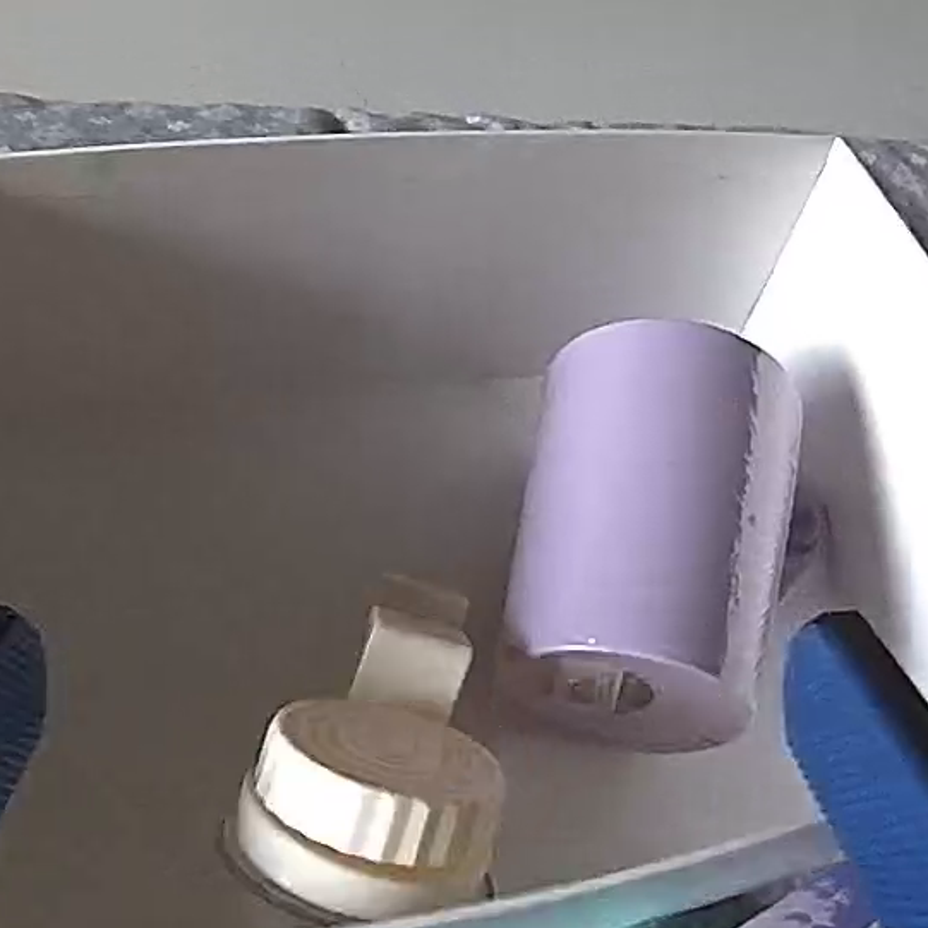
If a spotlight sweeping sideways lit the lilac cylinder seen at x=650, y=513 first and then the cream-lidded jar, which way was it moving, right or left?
Left.

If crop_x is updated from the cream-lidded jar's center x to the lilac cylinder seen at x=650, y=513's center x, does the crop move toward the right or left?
Right.

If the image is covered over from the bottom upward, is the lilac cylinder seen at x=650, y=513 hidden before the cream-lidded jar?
No.

